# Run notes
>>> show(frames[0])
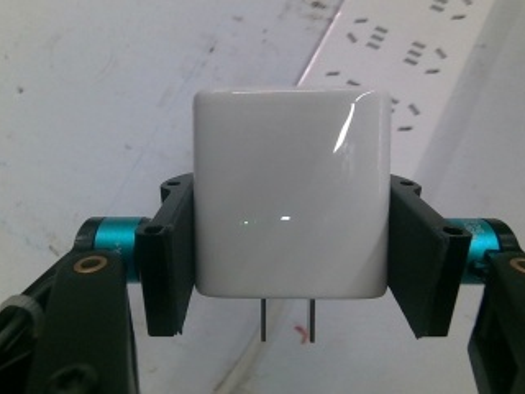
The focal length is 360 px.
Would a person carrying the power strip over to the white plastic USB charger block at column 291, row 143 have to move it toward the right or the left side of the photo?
left
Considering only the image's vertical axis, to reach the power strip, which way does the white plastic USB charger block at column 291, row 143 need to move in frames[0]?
up
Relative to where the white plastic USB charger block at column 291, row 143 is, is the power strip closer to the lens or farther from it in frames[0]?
farther
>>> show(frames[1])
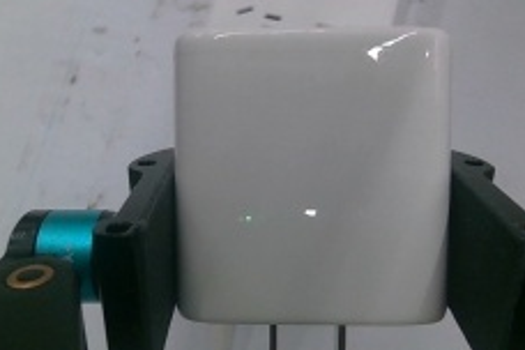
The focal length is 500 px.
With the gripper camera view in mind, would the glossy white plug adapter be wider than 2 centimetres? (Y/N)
Y
